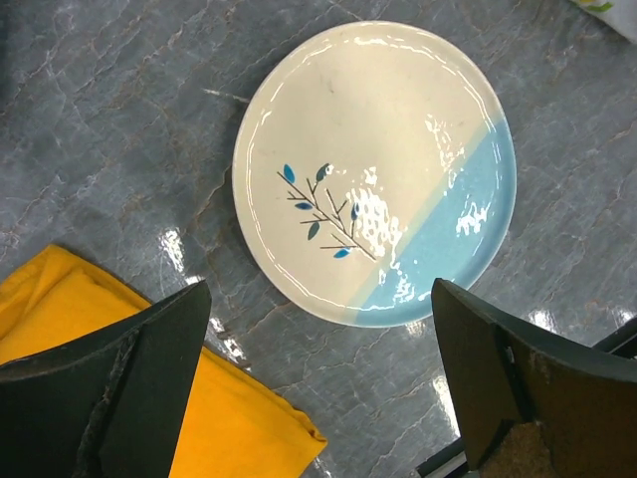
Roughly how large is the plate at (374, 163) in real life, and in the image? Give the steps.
True size: about 20.7 cm
Edge pixels: (374, 22), (374, 326)
Size in pixels = 326 - 22 = 304 px
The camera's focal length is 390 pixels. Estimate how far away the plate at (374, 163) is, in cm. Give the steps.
Depth = focal length * true size / size in pixels = 390 * 20.7 / 304 = 26.6 cm
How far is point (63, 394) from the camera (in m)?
0.067
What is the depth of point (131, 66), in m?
0.235
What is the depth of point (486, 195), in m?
0.296
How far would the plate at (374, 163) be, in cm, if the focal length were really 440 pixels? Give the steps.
Depth = focal length * true size / size in pixels = 440 * 20.7 / 304 = 30.0 cm
